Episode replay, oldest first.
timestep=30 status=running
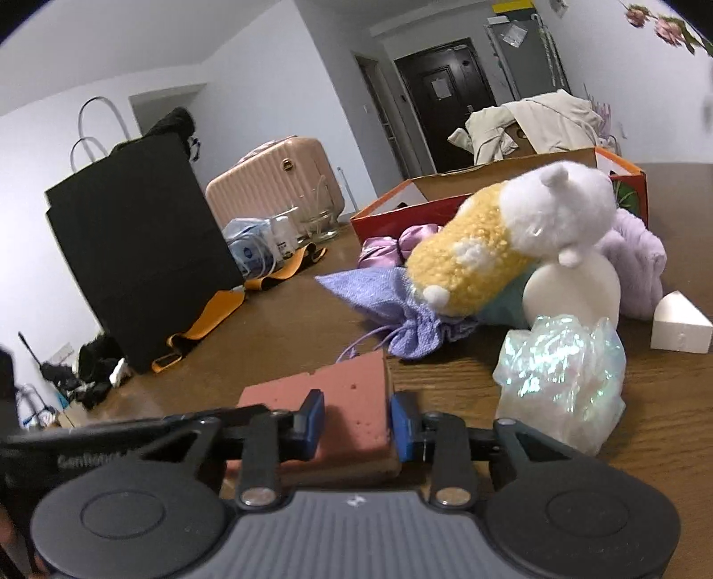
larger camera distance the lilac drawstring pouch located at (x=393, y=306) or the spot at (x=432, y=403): lilac drawstring pouch located at (x=393, y=306)
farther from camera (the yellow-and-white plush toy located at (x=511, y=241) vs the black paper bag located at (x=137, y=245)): black paper bag
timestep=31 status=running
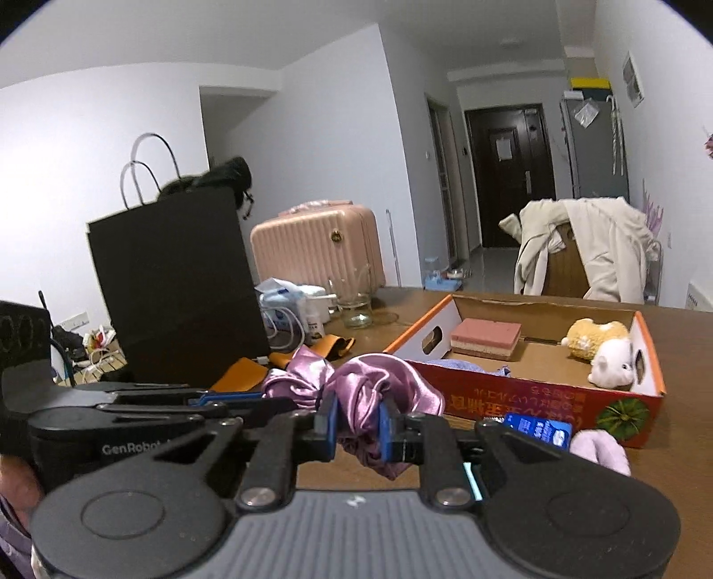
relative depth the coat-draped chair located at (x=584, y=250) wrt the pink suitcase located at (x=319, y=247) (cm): 21.3
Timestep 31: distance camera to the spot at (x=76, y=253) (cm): 172.3
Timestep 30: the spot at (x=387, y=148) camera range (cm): 320.0
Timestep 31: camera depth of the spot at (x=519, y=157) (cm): 380.9
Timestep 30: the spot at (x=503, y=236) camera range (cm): 16.9
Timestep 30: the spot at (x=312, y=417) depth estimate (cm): 10.8
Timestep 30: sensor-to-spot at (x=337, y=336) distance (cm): 30.0
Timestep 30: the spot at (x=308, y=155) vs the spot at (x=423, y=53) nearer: spot at (x=308, y=155)
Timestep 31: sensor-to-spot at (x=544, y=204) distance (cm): 104.3
